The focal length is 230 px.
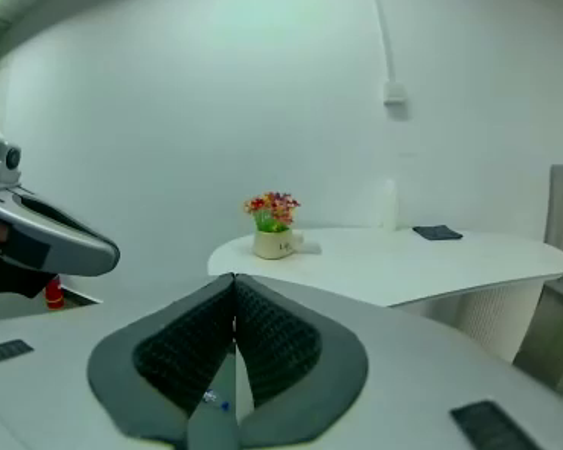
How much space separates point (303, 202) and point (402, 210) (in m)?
0.440

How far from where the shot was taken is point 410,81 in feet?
2.800

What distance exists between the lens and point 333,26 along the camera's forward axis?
805mm

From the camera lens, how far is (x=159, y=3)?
30.46 inches

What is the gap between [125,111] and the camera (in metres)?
0.951

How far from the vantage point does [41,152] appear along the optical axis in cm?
105.2

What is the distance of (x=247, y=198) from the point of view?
1029mm

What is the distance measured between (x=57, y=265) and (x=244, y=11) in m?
1.255

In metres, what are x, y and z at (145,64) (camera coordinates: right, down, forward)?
(-0.709, -0.829, 0.877)

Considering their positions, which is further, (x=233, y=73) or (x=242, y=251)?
(x=233, y=73)

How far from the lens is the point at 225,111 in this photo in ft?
3.060

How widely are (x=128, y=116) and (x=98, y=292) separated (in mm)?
1174

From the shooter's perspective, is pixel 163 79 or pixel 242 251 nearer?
pixel 242 251

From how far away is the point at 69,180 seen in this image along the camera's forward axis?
1083 mm

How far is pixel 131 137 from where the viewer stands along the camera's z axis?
38.88 inches

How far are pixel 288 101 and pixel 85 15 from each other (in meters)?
1.588

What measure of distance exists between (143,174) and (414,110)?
1.344 m

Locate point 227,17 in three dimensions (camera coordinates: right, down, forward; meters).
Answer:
(-0.228, -0.998, 0.803)

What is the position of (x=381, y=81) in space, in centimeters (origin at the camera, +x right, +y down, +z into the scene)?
(46.5, -59.8, 86.5)

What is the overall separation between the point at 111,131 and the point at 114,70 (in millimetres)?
373
